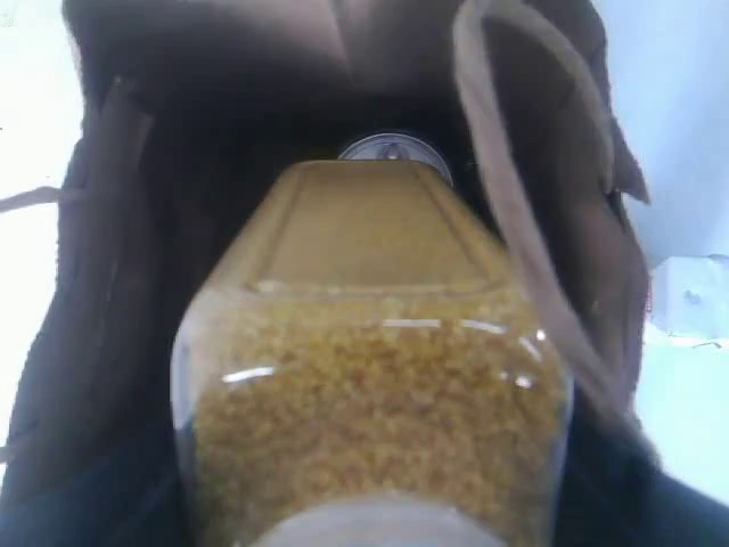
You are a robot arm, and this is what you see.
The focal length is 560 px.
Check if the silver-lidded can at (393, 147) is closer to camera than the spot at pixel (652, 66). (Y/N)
Y
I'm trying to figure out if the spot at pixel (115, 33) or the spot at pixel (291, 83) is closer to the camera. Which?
spot at pixel (115, 33)
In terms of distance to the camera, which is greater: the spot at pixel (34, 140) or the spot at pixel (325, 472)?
spot at pixel (34, 140)
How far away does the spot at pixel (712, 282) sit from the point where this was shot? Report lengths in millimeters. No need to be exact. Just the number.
289
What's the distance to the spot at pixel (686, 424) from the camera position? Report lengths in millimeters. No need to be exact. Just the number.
373
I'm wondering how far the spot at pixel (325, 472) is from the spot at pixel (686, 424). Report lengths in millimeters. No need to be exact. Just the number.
386
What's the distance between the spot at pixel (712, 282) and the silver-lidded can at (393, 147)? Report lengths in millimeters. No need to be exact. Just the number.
177
